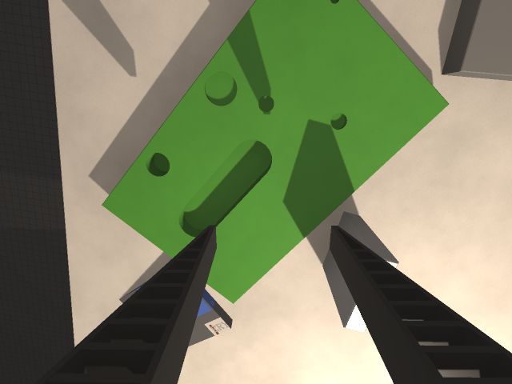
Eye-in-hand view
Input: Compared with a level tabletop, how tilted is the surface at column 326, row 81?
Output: About 0 deg
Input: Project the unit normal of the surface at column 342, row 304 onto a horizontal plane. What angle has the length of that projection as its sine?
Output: About 90 deg
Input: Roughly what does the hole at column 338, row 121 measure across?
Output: About 1 cm
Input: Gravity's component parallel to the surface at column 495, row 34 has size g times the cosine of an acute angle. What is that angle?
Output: About 90 deg
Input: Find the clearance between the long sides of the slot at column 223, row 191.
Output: About 3 cm
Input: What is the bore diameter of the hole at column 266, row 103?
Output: About 1 cm
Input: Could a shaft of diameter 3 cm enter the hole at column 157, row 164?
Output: No
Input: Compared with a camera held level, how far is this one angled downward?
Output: About 72 deg
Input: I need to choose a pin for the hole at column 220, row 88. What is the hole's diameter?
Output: About 2 cm
